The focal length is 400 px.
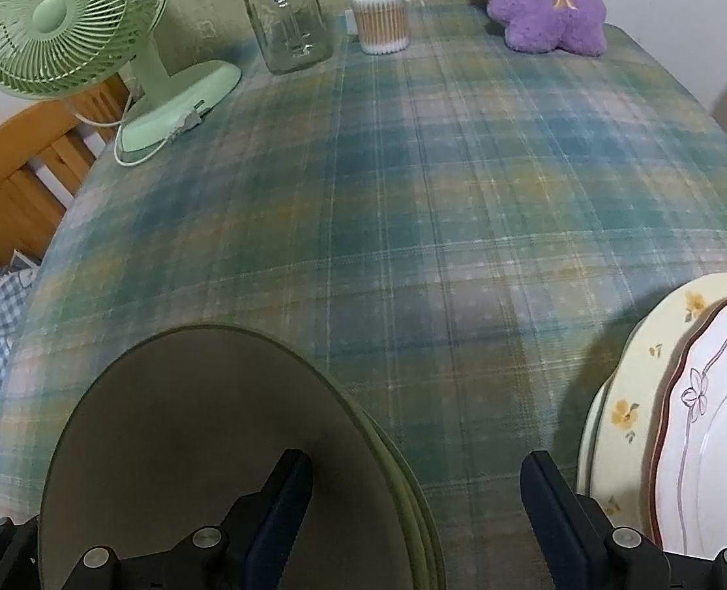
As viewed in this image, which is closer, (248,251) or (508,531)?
(508,531)

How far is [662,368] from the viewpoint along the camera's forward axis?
4.66 inches

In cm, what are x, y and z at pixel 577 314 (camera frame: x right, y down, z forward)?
(10.8, 0.8, 18.4)

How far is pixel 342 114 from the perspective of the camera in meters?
0.322

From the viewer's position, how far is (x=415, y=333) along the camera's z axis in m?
0.197

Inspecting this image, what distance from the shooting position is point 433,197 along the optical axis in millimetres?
245

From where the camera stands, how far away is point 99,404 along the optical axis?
0.351 ft

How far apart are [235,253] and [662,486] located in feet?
0.851

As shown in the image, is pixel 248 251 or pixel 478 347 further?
pixel 248 251

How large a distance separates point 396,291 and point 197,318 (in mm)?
123

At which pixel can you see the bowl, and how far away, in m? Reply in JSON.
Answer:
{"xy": [210, 443], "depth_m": 0.128}

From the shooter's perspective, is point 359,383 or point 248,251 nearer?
point 359,383

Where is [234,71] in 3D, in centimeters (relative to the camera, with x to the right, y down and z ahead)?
(-16.5, -28.0, 42.5)

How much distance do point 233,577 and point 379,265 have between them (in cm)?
18.0

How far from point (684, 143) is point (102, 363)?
0.484 m

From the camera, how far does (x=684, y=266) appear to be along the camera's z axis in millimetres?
184

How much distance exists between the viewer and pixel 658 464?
97mm

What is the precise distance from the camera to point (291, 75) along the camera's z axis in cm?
39.5
